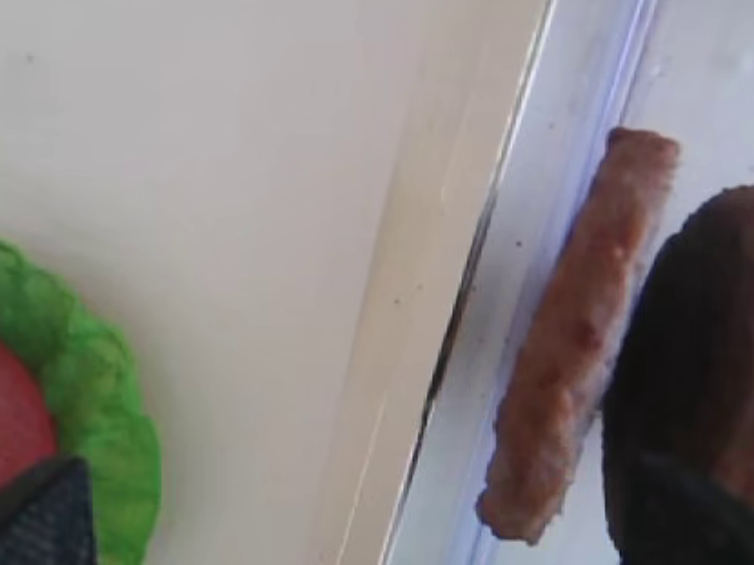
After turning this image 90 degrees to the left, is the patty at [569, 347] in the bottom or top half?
Top.
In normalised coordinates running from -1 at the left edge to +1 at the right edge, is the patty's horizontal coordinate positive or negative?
Positive.
